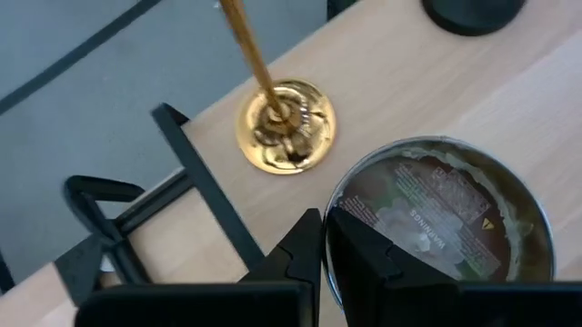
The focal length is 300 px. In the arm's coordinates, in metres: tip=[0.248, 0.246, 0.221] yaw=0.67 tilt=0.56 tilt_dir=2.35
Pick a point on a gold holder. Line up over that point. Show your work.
Gold holder: pixel (284, 126)
Where the gripper would land: (318, 222)
Gap right in the picture ≈ -0.021 m
Gap up in the picture ≈ 0.059 m
Picture right, in the arm's axes = (cos(yaw), sin(yaw)) = (cos(0.67), sin(0.67)) = (0.784, 0.621)
Picture up, in the arm's axes = (-sin(yaw), cos(yaw)) = (-0.621, 0.784)
Move = gap right × picture right + gap up × picture up = -0.021 × (0.784, 0.621) + 0.059 × (-0.621, 0.784) = (-0.053, 0.033) m
Goal = tip + move = (0.248, 0.246) + (-0.053, 0.033) = (0.195, 0.279) m
Distance to move = √((-0.053)² + 0.033²) = 0.062 m
Lined up to begin with (within 0.02 m)? 0.062 ≥ 0.02, so no
